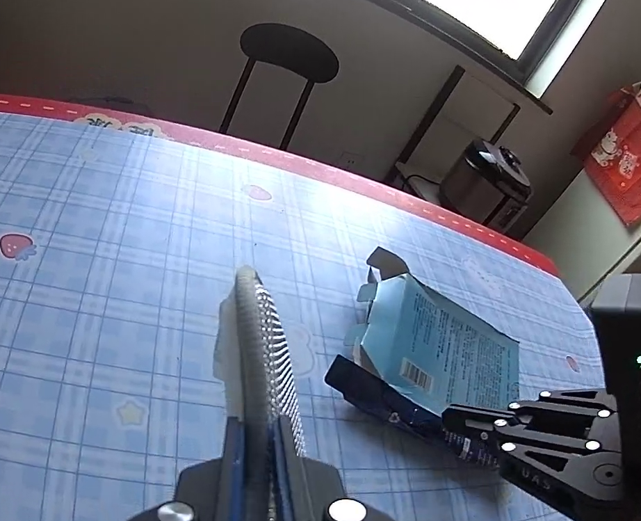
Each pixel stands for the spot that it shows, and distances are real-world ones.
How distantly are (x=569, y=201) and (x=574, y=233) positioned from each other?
14.9cm

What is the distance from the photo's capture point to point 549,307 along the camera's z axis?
569 mm

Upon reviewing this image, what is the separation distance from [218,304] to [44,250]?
0.13 meters

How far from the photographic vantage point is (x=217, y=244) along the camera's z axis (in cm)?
33.4

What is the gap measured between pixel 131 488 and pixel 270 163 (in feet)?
1.20

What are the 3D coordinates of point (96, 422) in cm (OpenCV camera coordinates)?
(-11.8, 8.4, 19.2)

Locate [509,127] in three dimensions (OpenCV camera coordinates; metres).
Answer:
(0.792, -0.566, 1.596)

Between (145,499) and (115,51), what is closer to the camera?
(145,499)

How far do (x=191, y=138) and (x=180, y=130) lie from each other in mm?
19

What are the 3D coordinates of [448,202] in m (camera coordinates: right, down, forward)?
(0.438, -0.205, 1.419)

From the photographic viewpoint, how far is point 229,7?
0.99 metres

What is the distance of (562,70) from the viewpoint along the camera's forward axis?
56.83 inches

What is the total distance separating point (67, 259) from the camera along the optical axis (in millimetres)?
257

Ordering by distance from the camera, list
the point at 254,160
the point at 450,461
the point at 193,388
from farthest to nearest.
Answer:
the point at 254,160, the point at 450,461, the point at 193,388

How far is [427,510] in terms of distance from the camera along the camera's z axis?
248mm

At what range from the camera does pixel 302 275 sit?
1.165 feet

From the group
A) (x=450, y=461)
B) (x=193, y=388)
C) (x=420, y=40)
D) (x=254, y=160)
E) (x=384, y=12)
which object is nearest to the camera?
(x=193, y=388)

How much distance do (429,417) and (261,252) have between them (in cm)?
18.4

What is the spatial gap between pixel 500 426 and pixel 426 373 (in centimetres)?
8.0

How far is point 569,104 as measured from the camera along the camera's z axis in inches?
61.46

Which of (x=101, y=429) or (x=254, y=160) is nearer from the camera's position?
(x=101, y=429)

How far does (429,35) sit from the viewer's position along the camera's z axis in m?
1.22
